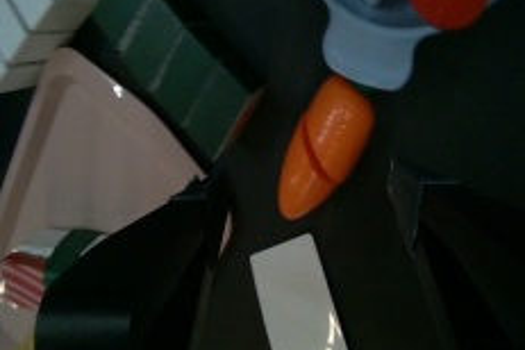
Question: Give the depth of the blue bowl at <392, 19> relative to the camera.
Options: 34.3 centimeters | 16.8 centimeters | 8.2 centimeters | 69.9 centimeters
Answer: 16.8 centimeters

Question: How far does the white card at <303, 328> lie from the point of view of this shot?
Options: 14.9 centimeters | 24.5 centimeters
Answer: 24.5 centimeters

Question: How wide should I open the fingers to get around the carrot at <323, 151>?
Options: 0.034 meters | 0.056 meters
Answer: 0.034 meters

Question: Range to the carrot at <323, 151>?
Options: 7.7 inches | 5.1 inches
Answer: 7.7 inches

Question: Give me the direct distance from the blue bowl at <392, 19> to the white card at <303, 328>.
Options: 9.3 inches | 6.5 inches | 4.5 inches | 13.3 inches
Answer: 6.5 inches

